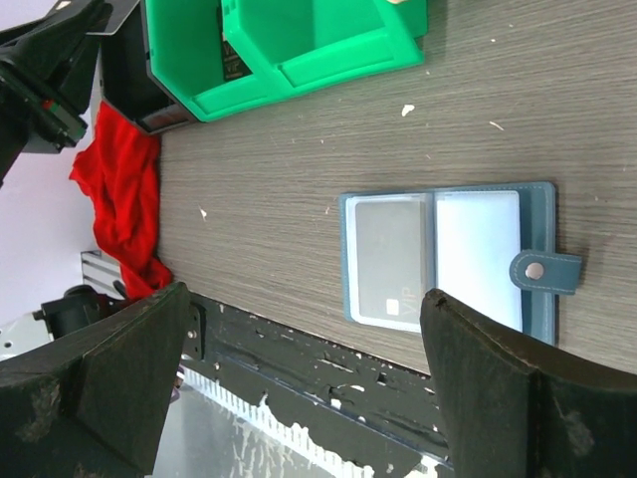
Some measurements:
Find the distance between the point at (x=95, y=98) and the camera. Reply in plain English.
Around 53.1 centimeters.
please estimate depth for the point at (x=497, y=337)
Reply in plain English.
I'd estimate 9.6 centimeters.
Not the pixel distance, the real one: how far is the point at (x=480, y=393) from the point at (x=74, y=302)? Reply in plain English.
Best guess: 49.0 centimeters.
